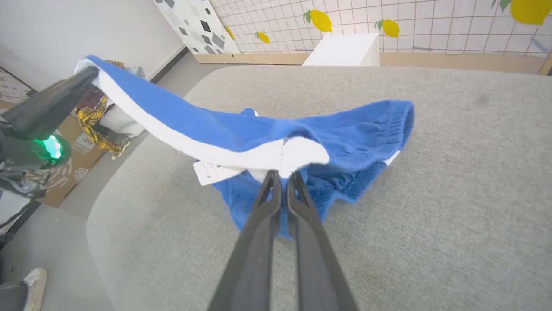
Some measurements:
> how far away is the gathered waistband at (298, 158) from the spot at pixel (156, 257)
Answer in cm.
28.4 centimetres
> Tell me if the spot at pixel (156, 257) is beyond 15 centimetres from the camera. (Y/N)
Y
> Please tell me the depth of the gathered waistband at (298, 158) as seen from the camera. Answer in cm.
10.0 centimetres
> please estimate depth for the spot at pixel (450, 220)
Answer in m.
0.169 metres
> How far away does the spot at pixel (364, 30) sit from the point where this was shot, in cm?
74.5 centimetres
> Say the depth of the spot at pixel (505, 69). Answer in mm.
590 millimetres
